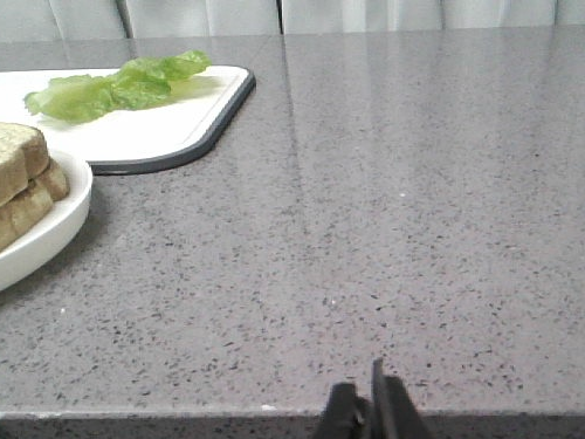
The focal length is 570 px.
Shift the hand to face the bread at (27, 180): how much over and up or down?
Needs 17.7 centimeters left and 0.7 centimeters up to point at the bread at (27, 180).

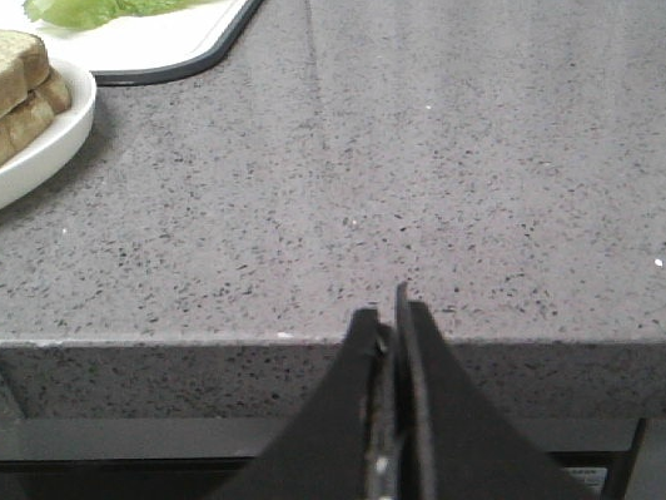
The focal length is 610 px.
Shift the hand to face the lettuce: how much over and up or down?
Needs 21.5 centimeters left and 3.6 centimeters up to point at the lettuce.

